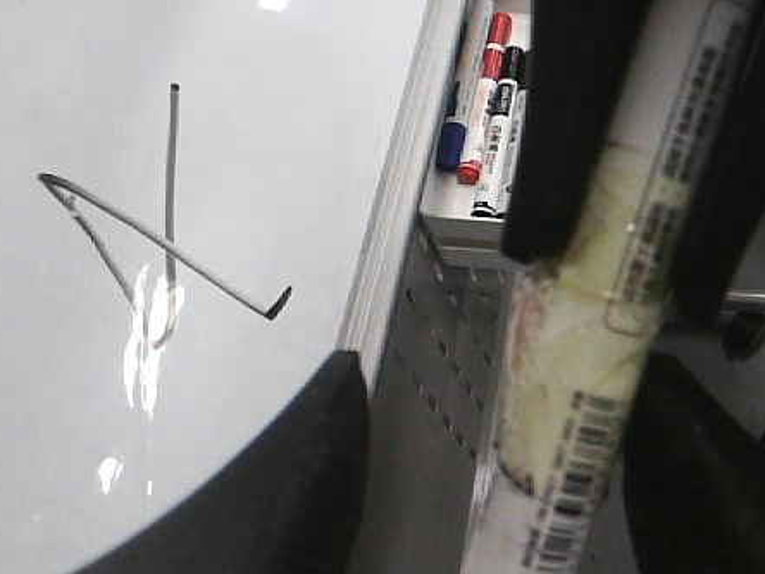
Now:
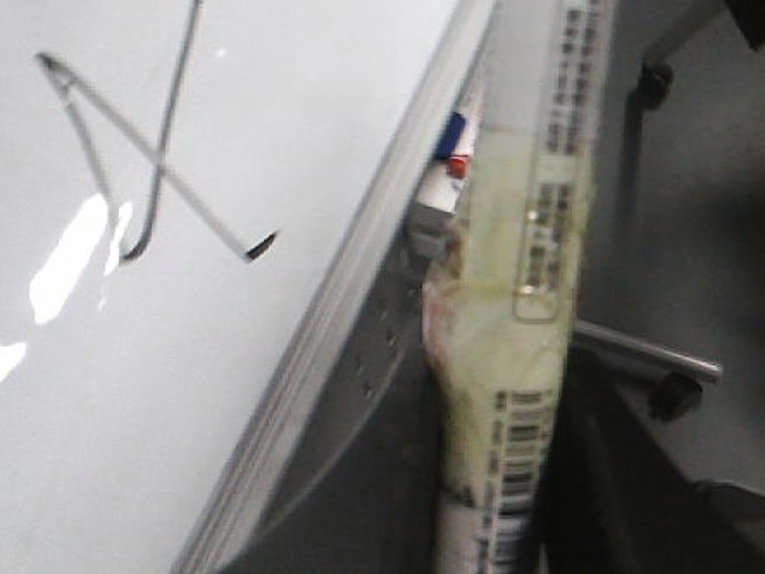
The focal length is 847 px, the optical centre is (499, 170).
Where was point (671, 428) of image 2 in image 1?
[751, 363]
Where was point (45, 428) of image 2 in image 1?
[120, 510]
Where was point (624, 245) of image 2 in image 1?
hidden
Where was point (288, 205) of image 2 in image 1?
[298, 257]
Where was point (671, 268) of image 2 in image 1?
hidden
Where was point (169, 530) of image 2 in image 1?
out of view
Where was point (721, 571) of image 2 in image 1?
on the gripper
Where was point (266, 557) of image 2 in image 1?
on the gripper
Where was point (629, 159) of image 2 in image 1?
hidden
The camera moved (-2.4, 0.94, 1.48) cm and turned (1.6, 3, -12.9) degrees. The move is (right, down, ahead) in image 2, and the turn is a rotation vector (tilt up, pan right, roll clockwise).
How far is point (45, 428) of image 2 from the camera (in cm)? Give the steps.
Same point in image 1: (120, 510)
Lens distortion: small
Without the rotation = (120, 510) rotated by (-1.6, -3, 12.9) degrees = (-11, 445)
Disparity in x = -11 - 45 = -56 px
Pixels from centre = -11 - 499 = -510 px
Depth = (focal length * move right - pixels from centre * move ahead) / disparity = (847 * (-2.4) - (-510) * 1.48) / (-56) = (-2032.8 - (-754.8)) / (-56) = -1278 / (-56) = 22.8 cm
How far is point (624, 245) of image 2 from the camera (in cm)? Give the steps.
Same point in image 1: hidden, so can't triangulate
Depth by eye ≈ 138.4 cm
